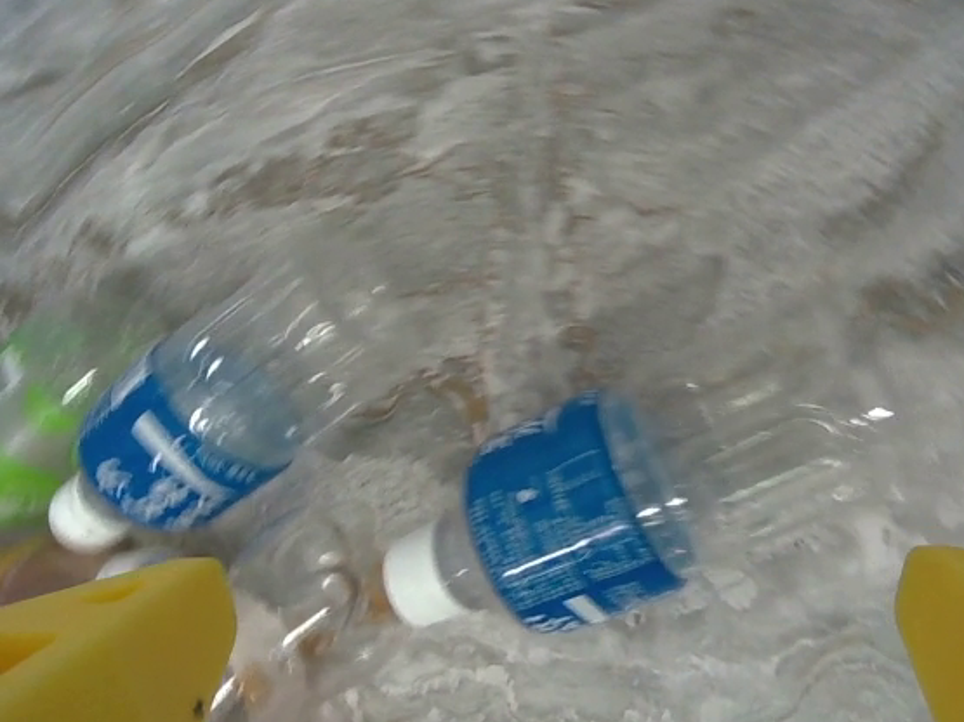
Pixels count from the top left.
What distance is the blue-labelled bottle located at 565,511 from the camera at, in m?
Approx. 0.177 metres.
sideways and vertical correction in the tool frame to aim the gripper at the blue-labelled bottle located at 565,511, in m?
0.001 metres to the right, 0.047 metres down.
